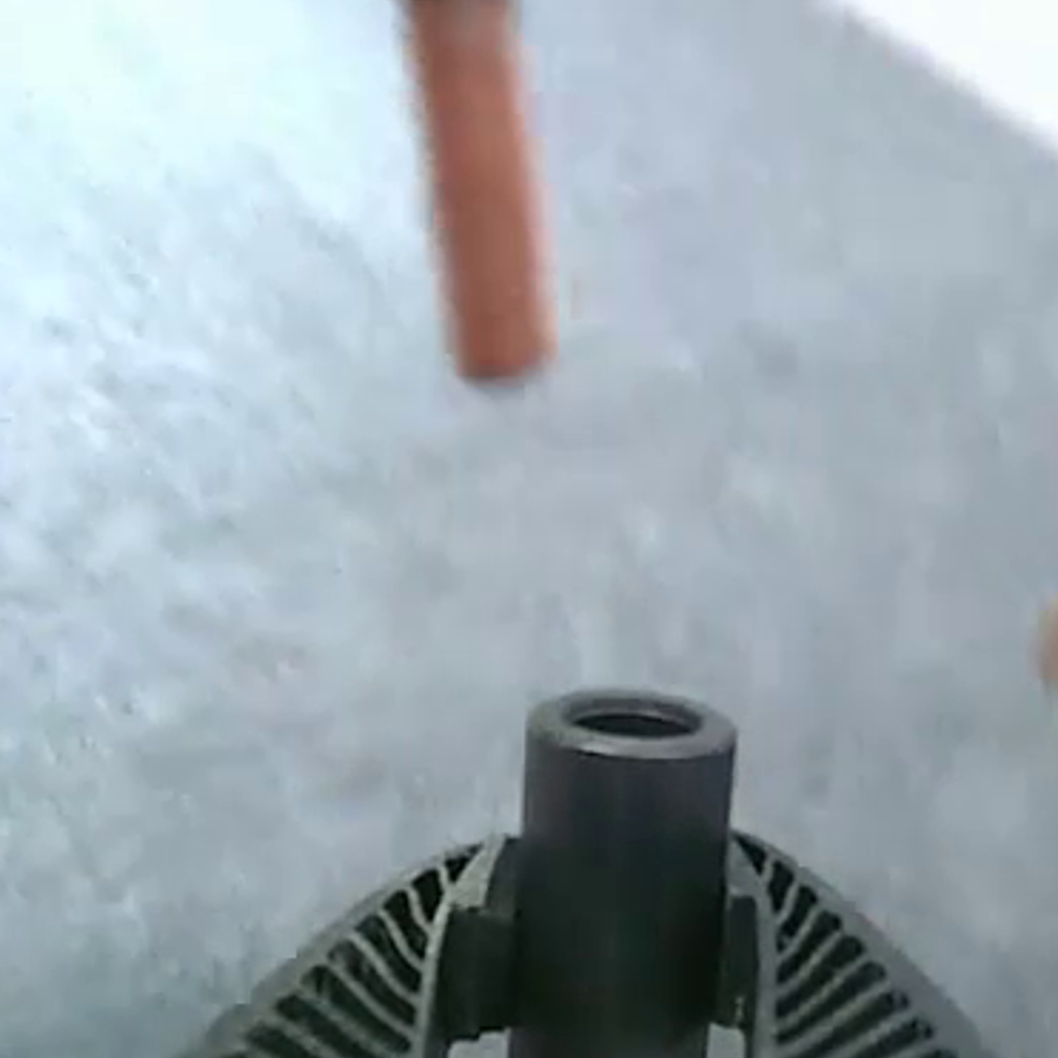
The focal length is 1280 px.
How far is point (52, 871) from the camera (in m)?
0.259
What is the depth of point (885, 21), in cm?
59.8
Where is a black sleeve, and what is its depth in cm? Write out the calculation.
Position in the image: (617, 939)
Edge pixels: (512, 905), (726, 913)
Span in the image = sqrt((726 - 512)^2 + (913 - 905)^2) = 214 px
True span ≈ 2.0 cm
Depth = focal length * true span / span in the image = 1280 * 2.0 / 214 = 12.0 cm
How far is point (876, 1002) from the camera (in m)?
0.098
